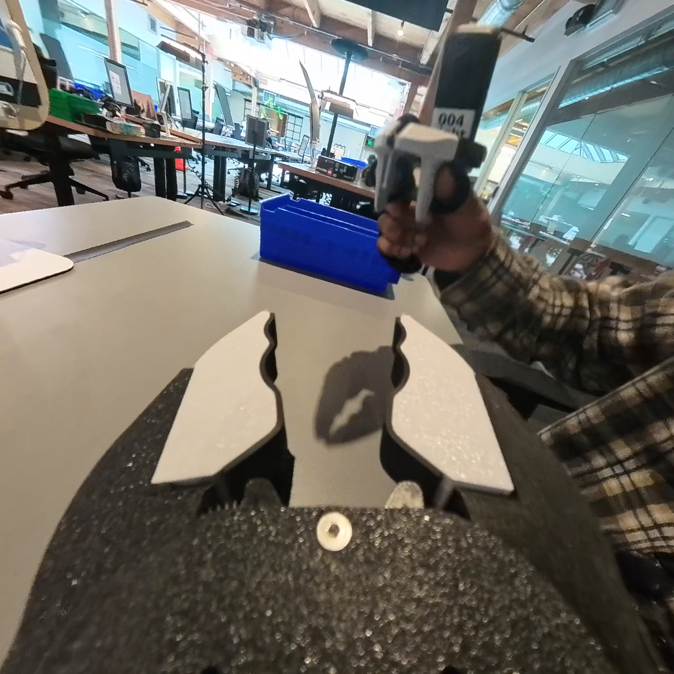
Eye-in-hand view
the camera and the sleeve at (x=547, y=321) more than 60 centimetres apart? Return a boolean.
false
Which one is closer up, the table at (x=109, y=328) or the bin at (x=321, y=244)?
the table
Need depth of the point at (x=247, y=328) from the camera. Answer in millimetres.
It's roughly 110 millimetres from the lens.
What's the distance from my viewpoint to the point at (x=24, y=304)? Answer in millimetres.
About 284 millimetres.
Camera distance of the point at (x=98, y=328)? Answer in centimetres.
It's roughly 28.5 centimetres from the lens.
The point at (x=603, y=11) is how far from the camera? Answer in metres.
About 2.590 metres.
